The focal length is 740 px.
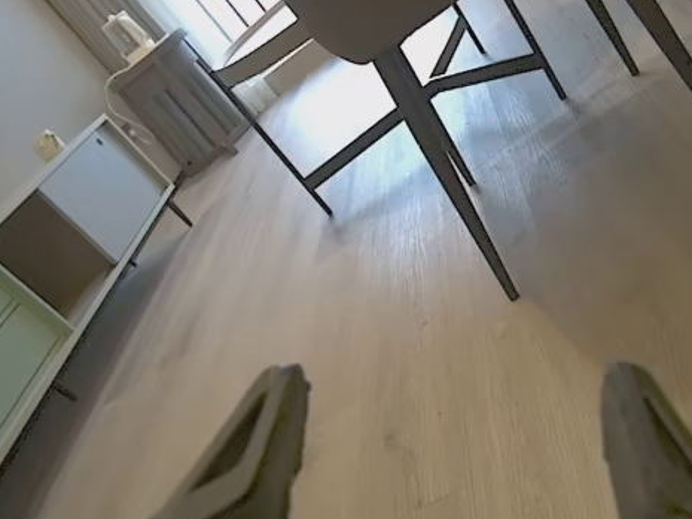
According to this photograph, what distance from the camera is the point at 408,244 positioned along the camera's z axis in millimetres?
1498

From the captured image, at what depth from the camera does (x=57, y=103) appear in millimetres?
3439

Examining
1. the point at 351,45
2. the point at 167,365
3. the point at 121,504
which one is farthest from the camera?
the point at 167,365

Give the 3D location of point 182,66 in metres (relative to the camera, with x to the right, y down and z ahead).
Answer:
(-0.750, -0.903, 3.534)

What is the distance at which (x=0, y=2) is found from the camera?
3.533 meters

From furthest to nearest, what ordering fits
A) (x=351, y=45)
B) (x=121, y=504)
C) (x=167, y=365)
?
(x=167, y=365) > (x=121, y=504) > (x=351, y=45)

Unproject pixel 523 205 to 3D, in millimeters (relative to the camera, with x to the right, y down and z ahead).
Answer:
(318, -96, 1279)

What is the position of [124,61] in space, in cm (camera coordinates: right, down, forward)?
(-109.5, -99.3, 383.2)

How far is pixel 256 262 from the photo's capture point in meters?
2.093

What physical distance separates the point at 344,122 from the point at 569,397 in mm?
1829

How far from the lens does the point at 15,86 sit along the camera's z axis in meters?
3.292

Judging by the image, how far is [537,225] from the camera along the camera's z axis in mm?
1196

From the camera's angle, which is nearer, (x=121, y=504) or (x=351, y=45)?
(x=351, y=45)

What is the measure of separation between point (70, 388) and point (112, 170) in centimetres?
77.5

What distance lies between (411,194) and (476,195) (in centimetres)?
27.8

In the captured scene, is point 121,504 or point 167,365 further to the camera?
point 167,365

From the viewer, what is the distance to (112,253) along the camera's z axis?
2412 millimetres

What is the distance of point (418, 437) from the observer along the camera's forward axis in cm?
100.1

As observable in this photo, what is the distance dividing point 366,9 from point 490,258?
396 mm

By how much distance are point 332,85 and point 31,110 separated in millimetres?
1272

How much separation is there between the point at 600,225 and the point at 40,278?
191.3 cm

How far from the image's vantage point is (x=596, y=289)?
3.163ft

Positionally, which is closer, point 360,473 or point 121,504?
point 360,473
